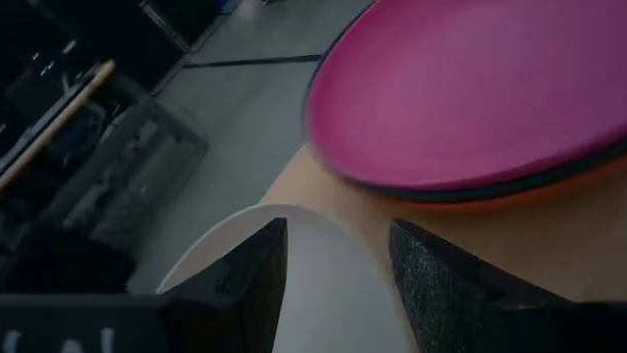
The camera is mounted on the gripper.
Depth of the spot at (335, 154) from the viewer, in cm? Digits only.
18.7

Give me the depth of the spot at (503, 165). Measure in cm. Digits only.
11.2

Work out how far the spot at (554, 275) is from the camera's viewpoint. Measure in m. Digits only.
0.119

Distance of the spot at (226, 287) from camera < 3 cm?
Nope.

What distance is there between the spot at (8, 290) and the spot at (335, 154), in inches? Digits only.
78.8

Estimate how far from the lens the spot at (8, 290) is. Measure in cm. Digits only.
150.0

